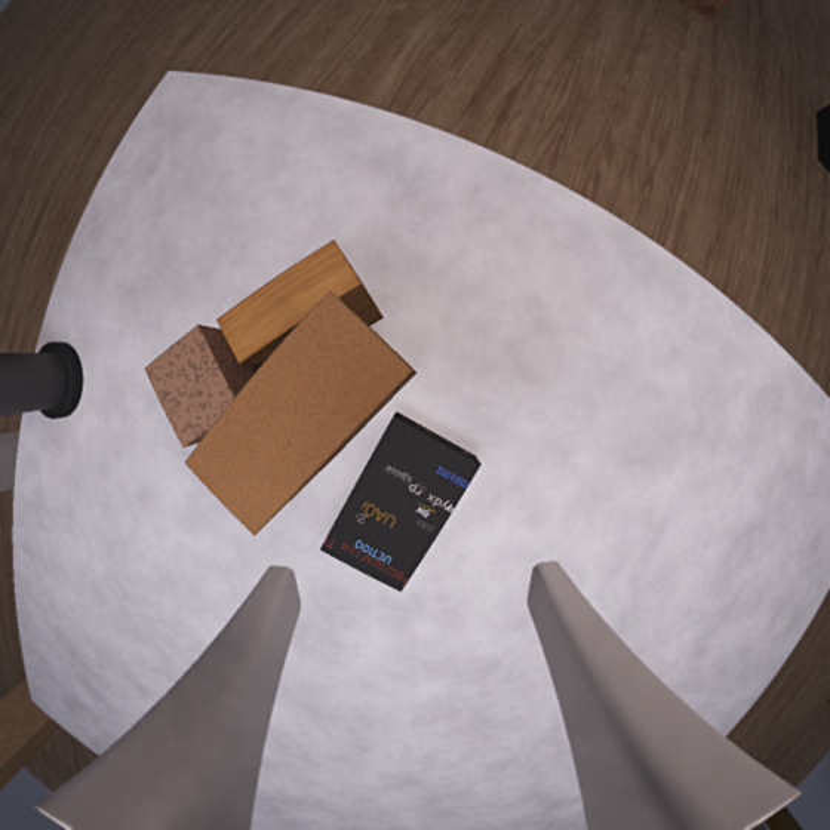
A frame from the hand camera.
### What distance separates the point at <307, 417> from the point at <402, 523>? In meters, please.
0.183 meters

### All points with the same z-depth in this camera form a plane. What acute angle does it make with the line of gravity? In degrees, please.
84°

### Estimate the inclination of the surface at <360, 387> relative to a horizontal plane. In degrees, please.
0°

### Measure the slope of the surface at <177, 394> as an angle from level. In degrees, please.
0°

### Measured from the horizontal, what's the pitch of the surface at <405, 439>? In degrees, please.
0°

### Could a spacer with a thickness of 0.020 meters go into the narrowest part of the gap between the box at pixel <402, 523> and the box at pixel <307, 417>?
Nope

